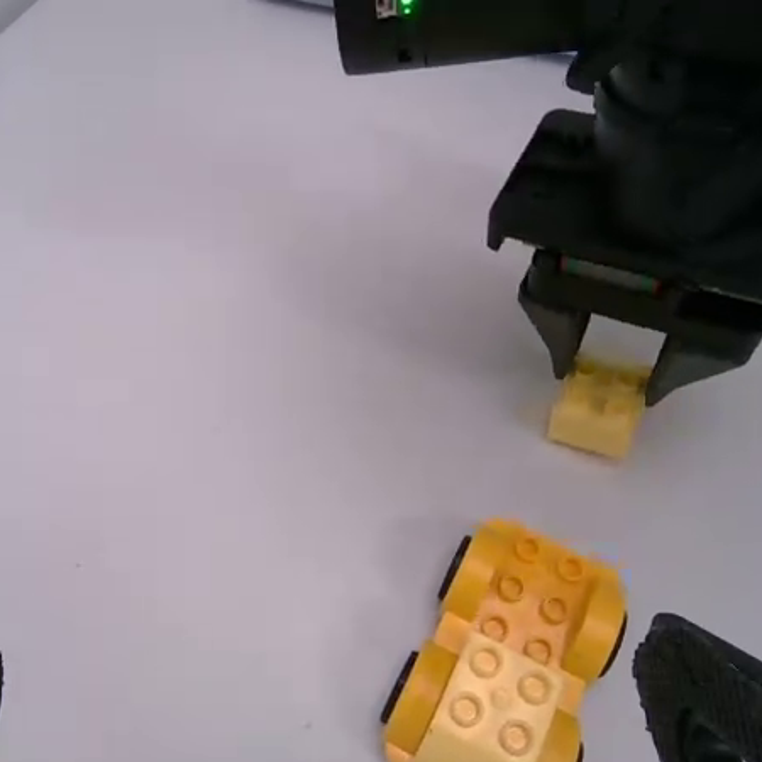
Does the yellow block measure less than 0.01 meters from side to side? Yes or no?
no
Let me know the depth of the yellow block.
0.268 meters
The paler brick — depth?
0.198 meters
